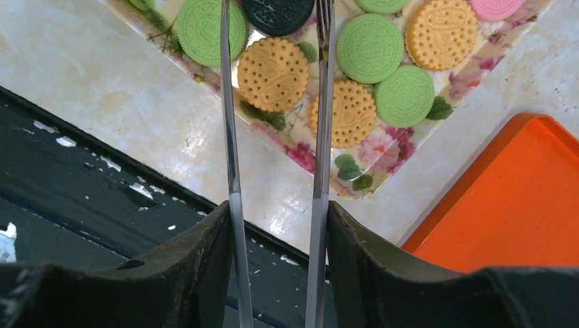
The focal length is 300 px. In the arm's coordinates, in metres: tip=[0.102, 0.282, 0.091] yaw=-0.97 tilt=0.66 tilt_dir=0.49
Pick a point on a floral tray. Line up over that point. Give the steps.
Floral tray: at (382, 153)
Where the gripper would land: (275, 169)
Gap right in the image: about 0.083 m
Gap up in the image: about 0.012 m
Image right, in the arm's axes = (cos(yaw), sin(yaw)) = (cos(-0.97), sin(-0.97)) = (0.565, -0.825)
Image up, in the arm's axes = (-sin(yaw), cos(yaw)) = (0.825, 0.565)
Move = gap right * image right + gap up * image up = 0.083 * (0.565, -0.825) + 0.012 * (0.825, 0.565) = (0.057, -0.062) m
Target = tip + move = (0.102, 0.282) + (0.057, -0.062) = (0.159, 0.220) m
Distance to move = sqrt(0.057^2 + (-0.062)^2) = 0.084 m
Already lined up (within 0.02 m)? 0.084 >= 0.02, so no
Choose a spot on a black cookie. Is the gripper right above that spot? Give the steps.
Black cookie: at (278, 16)
Where the gripper would land: (275, 169)
Gap right in the image: about 0.002 m
Gap up in the image: about 0.104 m
Image right, in the arm's axes = (cos(yaw), sin(yaw)) = (cos(-0.97), sin(-0.97)) = (0.565, -0.825)
Image up, in the arm's axes = (-sin(yaw), cos(yaw)) = (0.825, 0.565)
Move = gap right * image right + gap up * image up = 0.002 * (0.565, -0.825) + 0.104 * (0.825, 0.565) = (0.087, 0.057) m
Target = tip + move = (0.102, 0.282) + (0.087, 0.057) = (0.189, 0.339) m
Distance to move = sqrt(0.087^2 + 0.057^2) = 0.104 m
Lined up (within 0.02 m)? 0.104 >= 0.02, so no
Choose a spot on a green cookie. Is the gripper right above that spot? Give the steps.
Green cookie: at (405, 91)
Where the gripper would land: (275, 169)
Gap right in the image: about 0.092 m
Gap up in the image: about 0.058 m
Image right, in the arm's axes = (cos(yaw), sin(yaw)) = (cos(-0.97), sin(-0.97)) = (0.565, -0.825)
Image up, in the arm's axes = (-sin(yaw), cos(yaw)) = (0.825, 0.565)
Move = gap right * image right + gap up * image up = 0.092 * (0.565, -0.825) + 0.058 * (0.825, 0.565) = (0.100, -0.043) m
Target = tip + move = (0.102, 0.282) + (0.100, -0.043) = (0.202, 0.239) m
Distance to move = sqrt(0.100^2 + (-0.043)^2) = 0.109 m
Lined up (within 0.02 m)? 0.109 >= 0.02, so no
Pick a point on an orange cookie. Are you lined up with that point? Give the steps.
Orange cookie: at (441, 29)
Where the gripper would land: (275, 169)
Gap right in the image: about 0.112 m
Gap up in the image: about 0.099 m
Image right, in the arm's axes = (cos(yaw), sin(yaw)) = (cos(-0.97), sin(-0.97)) = (0.565, -0.825)
Image up, in the arm's axes = (-sin(yaw), cos(yaw)) = (0.825, 0.565)
Move = gap right * image right + gap up * image up = 0.112 * (0.565, -0.825) + 0.099 * (0.825, 0.565) = (0.145, -0.036) m
Target = tip + move = (0.102, 0.282) + (0.145, -0.036) = (0.247, 0.246) m
Distance to move = sqrt(0.145^2 + (-0.036)^2) = 0.149 m
Lined up (within 0.02 m)? 0.149 >= 0.02, so no
